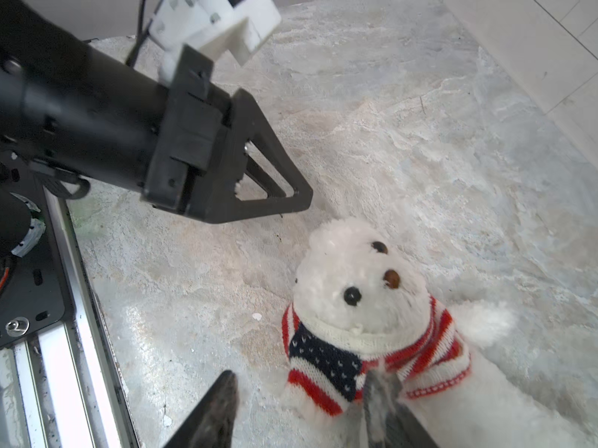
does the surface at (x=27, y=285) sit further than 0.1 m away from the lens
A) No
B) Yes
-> B
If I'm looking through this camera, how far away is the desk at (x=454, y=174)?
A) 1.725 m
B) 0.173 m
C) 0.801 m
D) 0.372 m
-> D
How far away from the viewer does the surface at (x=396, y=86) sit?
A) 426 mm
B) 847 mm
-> A
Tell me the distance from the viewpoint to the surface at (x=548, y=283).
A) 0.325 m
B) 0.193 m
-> A
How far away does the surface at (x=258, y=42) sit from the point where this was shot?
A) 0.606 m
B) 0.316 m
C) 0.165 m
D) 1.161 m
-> C
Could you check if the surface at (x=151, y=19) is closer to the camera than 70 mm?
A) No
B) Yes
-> A
